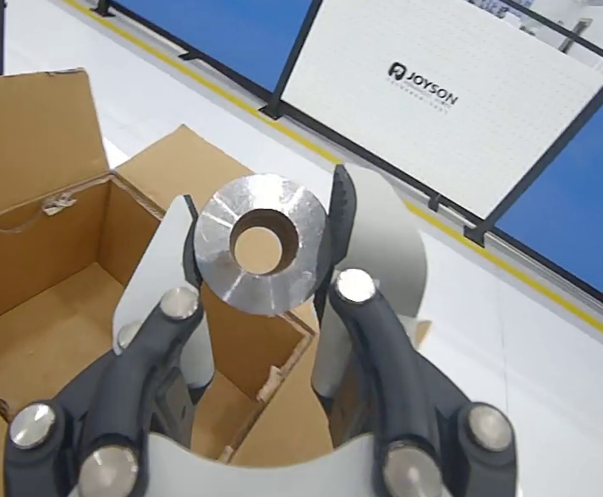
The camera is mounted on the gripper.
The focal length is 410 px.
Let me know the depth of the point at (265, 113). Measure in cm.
245.3 cm, roughly.
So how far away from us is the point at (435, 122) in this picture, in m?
2.225 m from the camera.
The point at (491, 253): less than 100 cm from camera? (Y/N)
N
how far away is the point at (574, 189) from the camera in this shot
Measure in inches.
It's roughly 84.3 in from the lens.
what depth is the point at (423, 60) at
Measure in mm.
Maybe 2067 mm.
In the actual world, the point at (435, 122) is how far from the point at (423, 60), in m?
I'd say 0.351 m.
